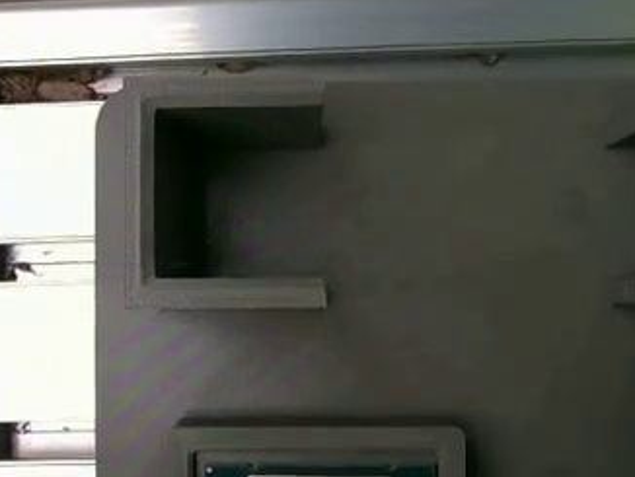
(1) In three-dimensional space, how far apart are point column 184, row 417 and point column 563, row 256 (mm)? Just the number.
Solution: 87
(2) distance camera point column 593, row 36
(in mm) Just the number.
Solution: 176
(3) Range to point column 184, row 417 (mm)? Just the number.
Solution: 161
